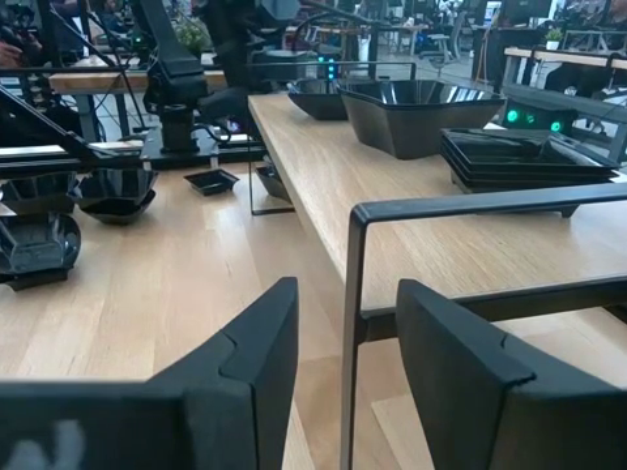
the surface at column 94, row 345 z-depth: 0.348 meters
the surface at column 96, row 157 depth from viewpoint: 0.763 meters
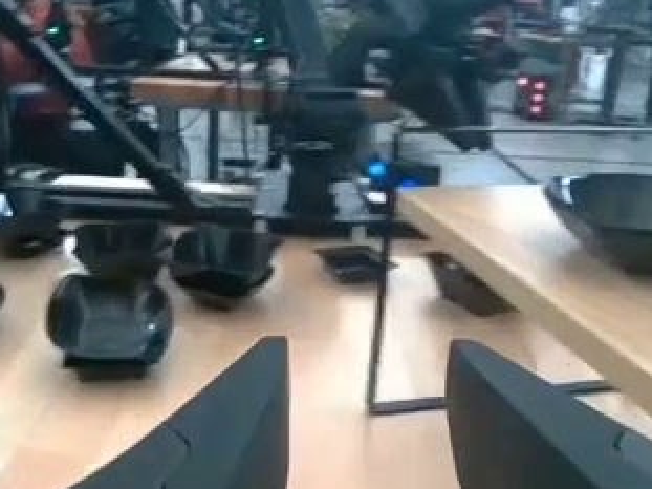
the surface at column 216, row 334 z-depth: 0.562 meters
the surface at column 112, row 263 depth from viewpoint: 0.642 meters
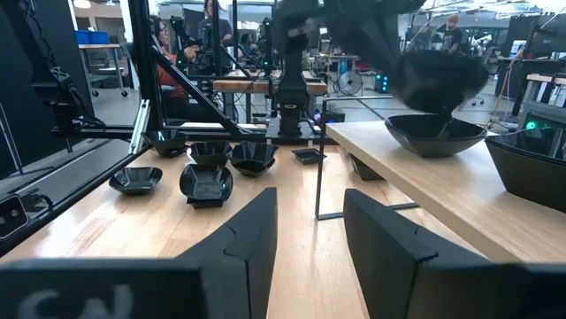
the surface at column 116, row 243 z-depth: 0.397 meters
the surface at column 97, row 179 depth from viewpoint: 0.593 meters
